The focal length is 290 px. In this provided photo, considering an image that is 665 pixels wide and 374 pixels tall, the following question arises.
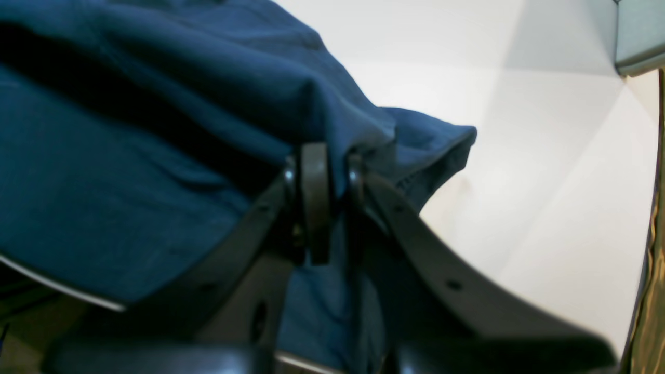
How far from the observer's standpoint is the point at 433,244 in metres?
0.068

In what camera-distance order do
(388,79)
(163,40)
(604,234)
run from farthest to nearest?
(604,234) → (388,79) → (163,40)

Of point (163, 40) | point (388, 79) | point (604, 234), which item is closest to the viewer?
point (163, 40)

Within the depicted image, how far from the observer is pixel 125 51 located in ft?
0.441

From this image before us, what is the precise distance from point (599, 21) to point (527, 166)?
20.2cm

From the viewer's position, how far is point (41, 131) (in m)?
0.143

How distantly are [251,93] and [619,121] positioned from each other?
372 millimetres

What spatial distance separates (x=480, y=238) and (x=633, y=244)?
190mm

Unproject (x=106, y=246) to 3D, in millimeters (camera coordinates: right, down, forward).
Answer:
(-118, 31, 147)

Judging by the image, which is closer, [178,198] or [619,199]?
[178,198]

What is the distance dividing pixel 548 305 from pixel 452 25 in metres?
0.254

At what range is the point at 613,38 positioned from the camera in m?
0.303

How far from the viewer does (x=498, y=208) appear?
9.35 inches

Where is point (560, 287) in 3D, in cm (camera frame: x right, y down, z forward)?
(20.0, 8.8, 24.9)

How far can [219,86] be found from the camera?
13.5cm

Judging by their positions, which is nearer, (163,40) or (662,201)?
(163,40)

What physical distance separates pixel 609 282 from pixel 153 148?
39.3 cm

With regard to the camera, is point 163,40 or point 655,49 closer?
point 163,40

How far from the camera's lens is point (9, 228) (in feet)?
0.447

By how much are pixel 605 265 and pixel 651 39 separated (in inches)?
8.81

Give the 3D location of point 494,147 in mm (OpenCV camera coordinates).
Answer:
(137, -34, 242)

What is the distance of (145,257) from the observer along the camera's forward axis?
150 mm

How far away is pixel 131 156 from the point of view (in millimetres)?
155
